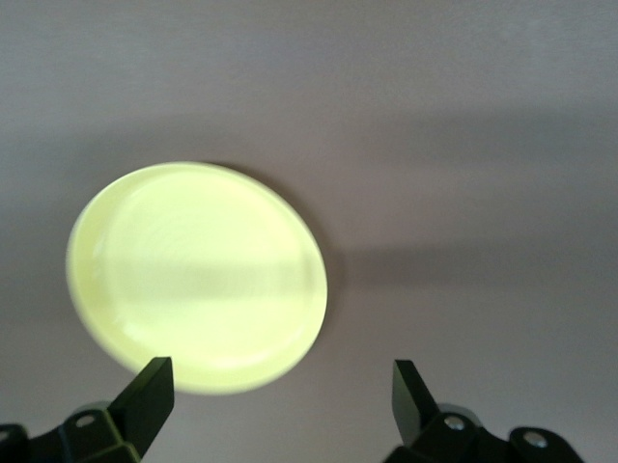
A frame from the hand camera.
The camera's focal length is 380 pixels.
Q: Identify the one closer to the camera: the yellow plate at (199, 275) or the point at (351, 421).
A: the yellow plate at (199, 275)
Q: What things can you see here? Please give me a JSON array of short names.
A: ["yellow-green plate", "black gripper fingers", "grey surface"]
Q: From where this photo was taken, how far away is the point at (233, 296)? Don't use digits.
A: eleven inches
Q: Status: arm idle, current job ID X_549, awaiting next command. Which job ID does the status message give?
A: Job ID X_549
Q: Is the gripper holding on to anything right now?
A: No, its fingers are open with nothing between them.
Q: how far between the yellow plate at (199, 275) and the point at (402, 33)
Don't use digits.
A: eight inches
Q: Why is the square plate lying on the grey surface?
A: The plate is actually round, not square, and the photo doesn't show why it's there.
